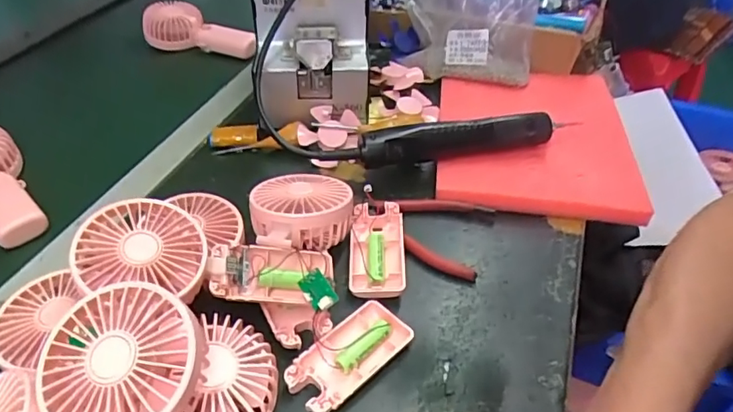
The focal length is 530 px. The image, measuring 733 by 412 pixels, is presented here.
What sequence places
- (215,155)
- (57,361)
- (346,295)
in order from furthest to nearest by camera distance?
(215,155) → (346,295) → (57,361)

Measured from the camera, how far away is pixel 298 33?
544 millimetres

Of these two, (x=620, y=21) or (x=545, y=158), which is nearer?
(x=545, y=158)

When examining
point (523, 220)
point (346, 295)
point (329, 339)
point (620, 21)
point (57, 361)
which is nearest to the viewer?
point (57, 361)

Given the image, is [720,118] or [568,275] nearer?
[568,275]

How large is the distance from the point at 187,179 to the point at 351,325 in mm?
257

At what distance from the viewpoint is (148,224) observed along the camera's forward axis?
0.38 metres

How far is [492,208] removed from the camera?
0.51 metres

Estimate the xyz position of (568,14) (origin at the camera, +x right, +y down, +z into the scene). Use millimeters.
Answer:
(254, -243, 690)

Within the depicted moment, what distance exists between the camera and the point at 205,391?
316mm

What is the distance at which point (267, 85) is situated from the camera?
0.55m

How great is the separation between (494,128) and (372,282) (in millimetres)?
209

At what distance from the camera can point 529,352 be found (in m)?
0.41

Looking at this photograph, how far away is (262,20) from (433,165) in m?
0.24

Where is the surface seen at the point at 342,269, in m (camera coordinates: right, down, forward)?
(-0.022, 0.055, 0.455)

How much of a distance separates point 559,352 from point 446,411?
100 mm

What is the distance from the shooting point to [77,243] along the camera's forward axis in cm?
34.1

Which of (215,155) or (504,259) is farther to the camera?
(215,155)

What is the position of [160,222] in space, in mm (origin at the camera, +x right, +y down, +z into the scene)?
(-154, 13, 384)

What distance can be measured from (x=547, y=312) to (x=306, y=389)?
0.656ft

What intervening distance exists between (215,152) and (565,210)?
36.0 cm

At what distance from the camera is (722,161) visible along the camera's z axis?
929mm

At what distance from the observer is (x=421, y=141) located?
1.696ft
